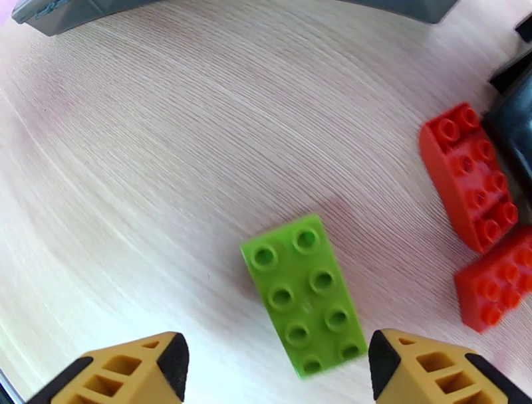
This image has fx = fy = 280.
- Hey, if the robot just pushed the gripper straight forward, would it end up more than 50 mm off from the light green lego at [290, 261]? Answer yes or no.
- no
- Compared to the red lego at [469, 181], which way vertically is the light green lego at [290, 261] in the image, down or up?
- down
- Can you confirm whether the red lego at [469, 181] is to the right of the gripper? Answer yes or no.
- yes
